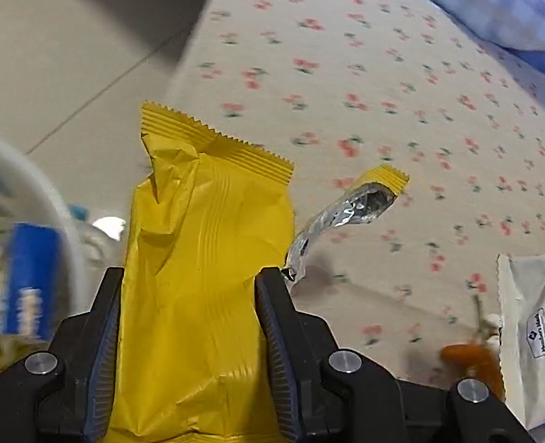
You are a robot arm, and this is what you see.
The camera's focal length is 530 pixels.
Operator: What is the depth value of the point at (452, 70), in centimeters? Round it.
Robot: The camera is 35 cm from the point at (452, 70).
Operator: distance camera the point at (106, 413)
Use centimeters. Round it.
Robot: Depth: 7 cm.
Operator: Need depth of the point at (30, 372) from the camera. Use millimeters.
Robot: Around 64 mm.
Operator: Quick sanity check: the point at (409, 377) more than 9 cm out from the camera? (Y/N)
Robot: Y.
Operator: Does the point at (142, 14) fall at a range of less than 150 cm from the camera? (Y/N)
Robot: Y.
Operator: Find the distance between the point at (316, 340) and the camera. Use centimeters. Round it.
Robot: Maybe 8 cm.
